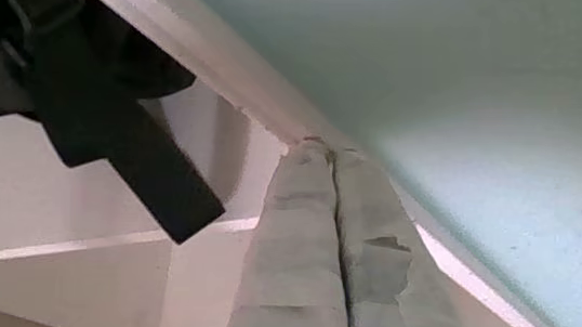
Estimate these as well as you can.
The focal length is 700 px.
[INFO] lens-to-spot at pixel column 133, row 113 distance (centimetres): 41.3
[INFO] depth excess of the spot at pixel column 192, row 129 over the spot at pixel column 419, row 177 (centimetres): 37.1
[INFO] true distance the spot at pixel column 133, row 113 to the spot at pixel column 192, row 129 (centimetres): 10.6
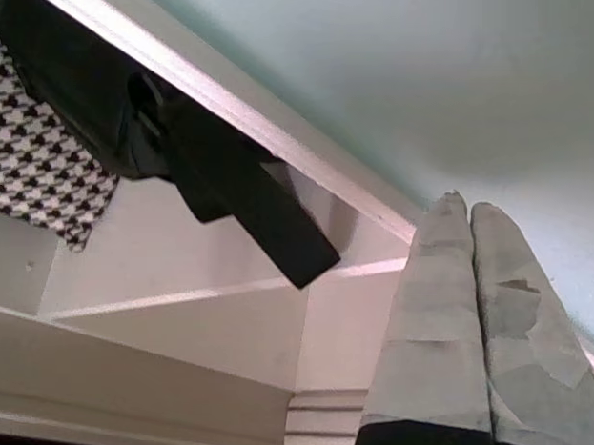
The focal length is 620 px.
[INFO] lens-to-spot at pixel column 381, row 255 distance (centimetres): 43.8
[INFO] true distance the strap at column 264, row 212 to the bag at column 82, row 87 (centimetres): 18.0
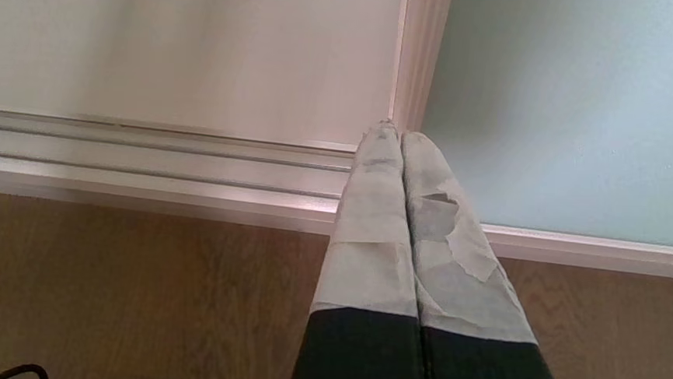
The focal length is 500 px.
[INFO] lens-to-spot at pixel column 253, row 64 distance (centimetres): 74.4
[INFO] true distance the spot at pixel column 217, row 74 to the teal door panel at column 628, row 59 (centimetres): 56.7
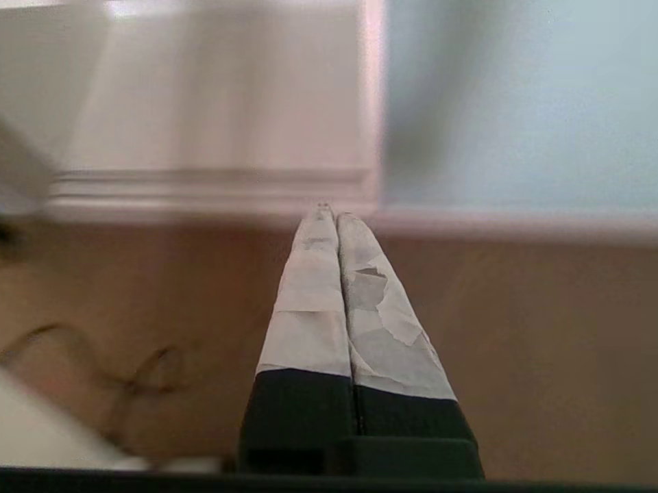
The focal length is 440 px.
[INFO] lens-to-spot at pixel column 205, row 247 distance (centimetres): 98.9
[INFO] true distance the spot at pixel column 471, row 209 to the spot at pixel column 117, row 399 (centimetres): 80.4
